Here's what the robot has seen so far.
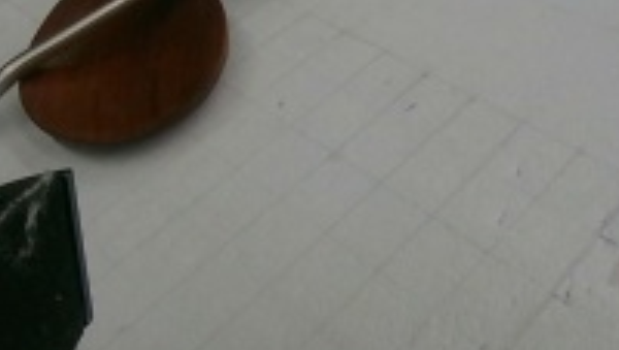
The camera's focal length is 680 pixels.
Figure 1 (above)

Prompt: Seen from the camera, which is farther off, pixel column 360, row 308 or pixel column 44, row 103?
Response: pixel column 44, row 103

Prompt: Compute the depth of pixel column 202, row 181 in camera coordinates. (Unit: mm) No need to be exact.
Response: about 212 mm

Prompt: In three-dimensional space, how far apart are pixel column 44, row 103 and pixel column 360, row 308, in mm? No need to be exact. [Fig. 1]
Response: about 128 mm

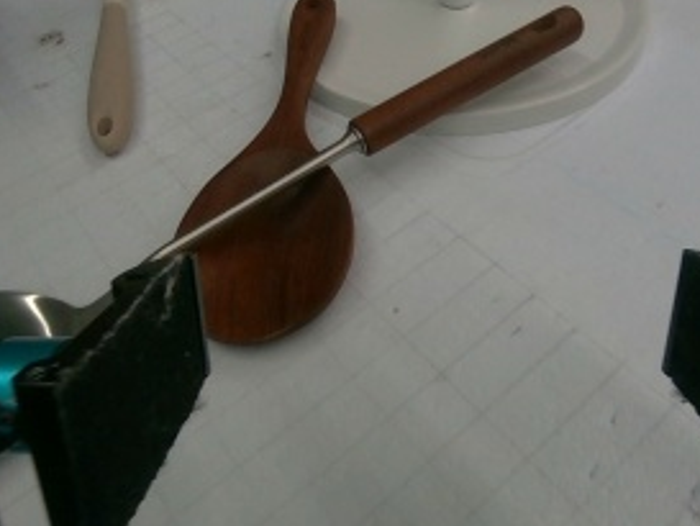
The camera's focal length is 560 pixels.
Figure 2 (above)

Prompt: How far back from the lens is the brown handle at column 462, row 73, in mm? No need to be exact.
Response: about 238 mm

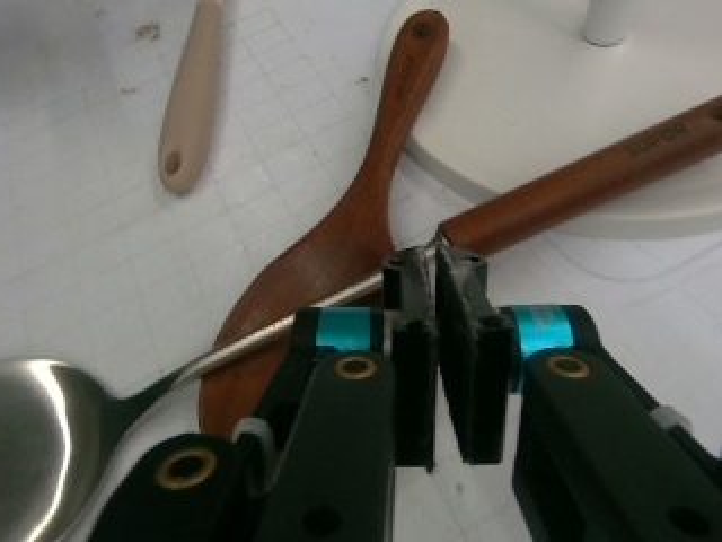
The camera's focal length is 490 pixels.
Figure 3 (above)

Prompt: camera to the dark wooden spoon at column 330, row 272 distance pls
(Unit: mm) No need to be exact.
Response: about 174 mm

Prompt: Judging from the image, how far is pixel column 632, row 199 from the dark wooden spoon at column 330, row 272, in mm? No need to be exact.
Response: about 112 mm

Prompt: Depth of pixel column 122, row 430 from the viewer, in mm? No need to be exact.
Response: about 173 mm

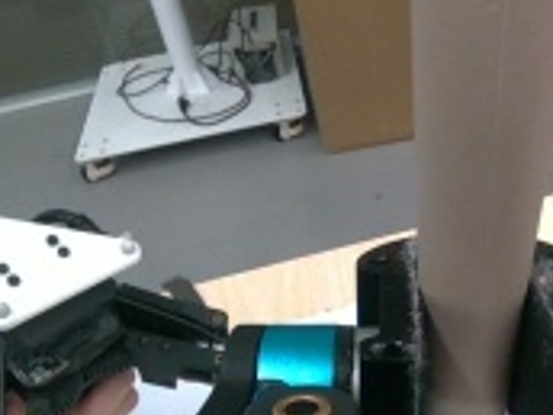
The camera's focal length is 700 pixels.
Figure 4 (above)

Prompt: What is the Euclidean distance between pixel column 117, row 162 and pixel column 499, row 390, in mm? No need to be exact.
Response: about 2159 mm

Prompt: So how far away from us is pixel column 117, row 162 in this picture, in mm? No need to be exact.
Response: about 2192 mm

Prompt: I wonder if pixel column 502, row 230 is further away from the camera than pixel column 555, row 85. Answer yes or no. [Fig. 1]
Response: no

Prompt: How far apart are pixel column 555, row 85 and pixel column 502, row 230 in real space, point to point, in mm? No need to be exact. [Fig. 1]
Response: about 63 mm

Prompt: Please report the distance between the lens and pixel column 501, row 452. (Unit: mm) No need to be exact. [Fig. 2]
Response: about 172 mm

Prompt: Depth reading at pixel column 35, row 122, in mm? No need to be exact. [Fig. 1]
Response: about 221 mm

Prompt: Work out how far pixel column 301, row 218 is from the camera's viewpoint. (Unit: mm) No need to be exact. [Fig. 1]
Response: about 198 mm

